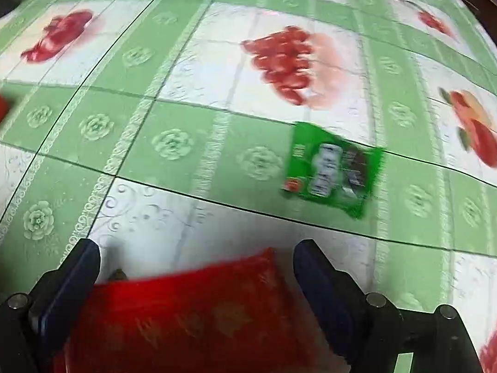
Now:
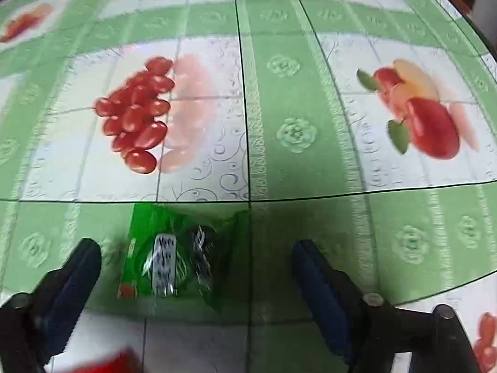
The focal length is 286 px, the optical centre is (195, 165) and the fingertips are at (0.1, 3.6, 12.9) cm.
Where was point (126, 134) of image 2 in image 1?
[276, 72]
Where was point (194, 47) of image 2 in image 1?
[324, 29]
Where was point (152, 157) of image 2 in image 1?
[299, 95]
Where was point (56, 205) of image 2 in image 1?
[203, 110]
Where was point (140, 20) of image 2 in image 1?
out of view
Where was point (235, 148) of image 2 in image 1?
[362, 109]
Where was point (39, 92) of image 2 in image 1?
[175, 18]
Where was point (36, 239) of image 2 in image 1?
[175, 134]
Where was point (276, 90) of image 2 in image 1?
[387, 80]
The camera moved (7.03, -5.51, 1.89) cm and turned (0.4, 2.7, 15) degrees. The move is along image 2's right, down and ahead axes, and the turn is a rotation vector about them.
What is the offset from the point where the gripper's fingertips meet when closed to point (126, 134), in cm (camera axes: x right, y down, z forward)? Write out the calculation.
In image 1: (276, 72)
Lens distortion: small
With the camera's turn undone = (276, 72) rotated by (-0.4, -2.7, -15) degrees = (236, 59)
Parallax in x = 236 - 126 = 110 px
Pixels from centre = 236 - 195 = 41 px
Depth = (focal length * move right - pixels from centre * move ahead) / parallax = (286 * 7.03 - 41 * 1.89) / 110 = (2010.58 - 77.49) / 110 = 1933.09 / 110 = 17.6 cm
Right of the camera ≈ -4.4 cm
Down from the camera ≈ -2.0 cm
From the fingertips = (right, down, depth) - fingertips = (-4.4, -2.0, 17.6) - (0.1, 3.6, 12.9) = (-4.5, -5.6, 4.7) cm
Between the fingers? no
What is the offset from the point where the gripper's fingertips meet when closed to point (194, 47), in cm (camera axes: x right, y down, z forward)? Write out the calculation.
In image 1: (324, 29)
Lens distortion: too large to triangulate
Estimated depth ≈ 20.3 cm
Right of the camera ≈ -0.1 cm
Down from the camera ≈ -8.9 cm
From the fingertips = (right, down, depth) - fingertips = (-0.1, -8.9, 20.3) - (0.1, 3.6, 12.9) = (-0.2, -12.5, 7.4) cm
Between the fingers? no
